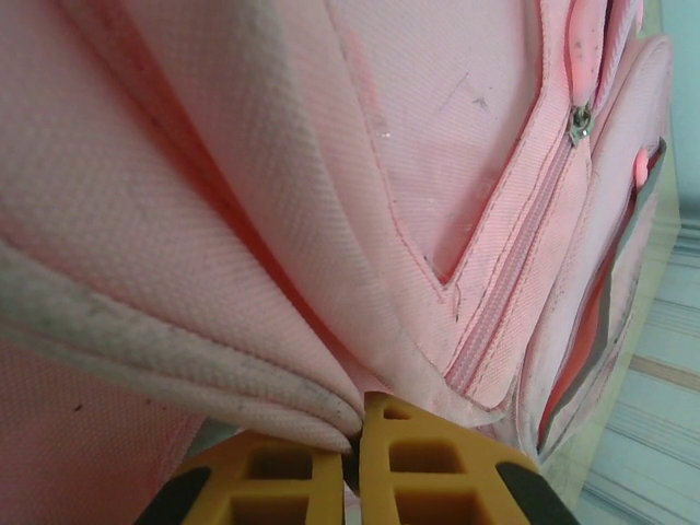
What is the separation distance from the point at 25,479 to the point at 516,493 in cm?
7.8

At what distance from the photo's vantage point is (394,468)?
72 millimetres

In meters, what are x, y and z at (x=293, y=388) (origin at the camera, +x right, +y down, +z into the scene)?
(-0.008, 0.020, 0.066)

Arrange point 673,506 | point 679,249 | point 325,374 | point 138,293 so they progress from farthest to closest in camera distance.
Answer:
point 679,249, point 673,506, point 325,374, point 138,293

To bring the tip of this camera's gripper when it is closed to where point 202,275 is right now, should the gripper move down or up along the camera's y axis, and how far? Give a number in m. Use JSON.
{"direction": "up", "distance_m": 0.032}

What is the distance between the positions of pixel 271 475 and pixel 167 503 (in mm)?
21

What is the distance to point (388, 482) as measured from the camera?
0.195ft

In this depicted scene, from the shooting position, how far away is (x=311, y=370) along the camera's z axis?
6.9 cm

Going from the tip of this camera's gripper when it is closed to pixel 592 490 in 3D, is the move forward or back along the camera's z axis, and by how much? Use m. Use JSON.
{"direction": "forward", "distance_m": 0.575}

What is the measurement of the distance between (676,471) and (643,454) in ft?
0.136

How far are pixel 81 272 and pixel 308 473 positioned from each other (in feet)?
0.159

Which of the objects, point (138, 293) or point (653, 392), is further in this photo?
point (653, 392)

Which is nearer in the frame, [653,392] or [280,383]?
[280,383]

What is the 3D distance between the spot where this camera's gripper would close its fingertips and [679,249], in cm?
88.3

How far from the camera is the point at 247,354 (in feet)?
0.204

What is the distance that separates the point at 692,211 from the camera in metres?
0.754

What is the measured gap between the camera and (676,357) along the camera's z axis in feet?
2.244

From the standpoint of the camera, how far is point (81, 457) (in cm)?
7.4

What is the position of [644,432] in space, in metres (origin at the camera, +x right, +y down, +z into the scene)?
(0.472, 0.273, 0.665)

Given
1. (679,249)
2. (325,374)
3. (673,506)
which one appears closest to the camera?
(325,374)

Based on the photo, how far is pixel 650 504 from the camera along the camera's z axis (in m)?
0.624

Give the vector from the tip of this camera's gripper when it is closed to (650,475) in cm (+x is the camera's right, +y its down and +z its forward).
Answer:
(46.0, 29.2, 54.5)

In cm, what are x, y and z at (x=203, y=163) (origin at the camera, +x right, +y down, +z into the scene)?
(-2.0, -1.4, 6.0)

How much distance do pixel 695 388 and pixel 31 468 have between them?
84.8 centimetres

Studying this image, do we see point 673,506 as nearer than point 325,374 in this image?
No

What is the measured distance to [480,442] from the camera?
2.75 inches
